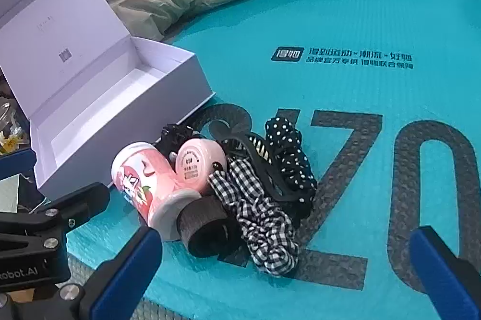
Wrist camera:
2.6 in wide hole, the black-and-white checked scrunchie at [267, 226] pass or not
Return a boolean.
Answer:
True
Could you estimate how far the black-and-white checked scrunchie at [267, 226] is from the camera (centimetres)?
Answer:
Somewhere near 20.0 cm.
